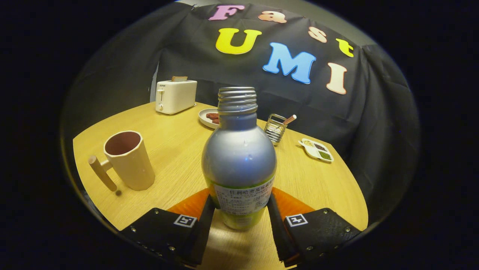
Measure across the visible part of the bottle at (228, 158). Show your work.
Physical size ≈ 5.4 cm
Edge pixels: (202, 158), (275, 158)
Apparent size = 275 - 202 = 73 px
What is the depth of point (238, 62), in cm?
62.6
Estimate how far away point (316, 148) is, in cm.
46.0
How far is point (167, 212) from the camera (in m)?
0.065
